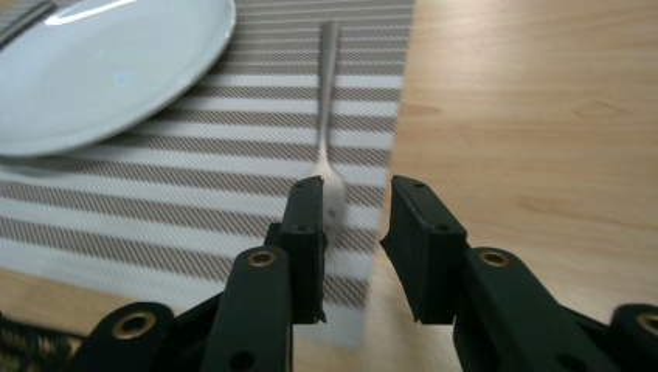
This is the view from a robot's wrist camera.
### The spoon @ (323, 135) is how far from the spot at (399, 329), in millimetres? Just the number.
103

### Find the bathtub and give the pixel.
can't see any bathtub

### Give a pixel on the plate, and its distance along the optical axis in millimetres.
(100, 70), 255 mm

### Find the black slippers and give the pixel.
not in the image

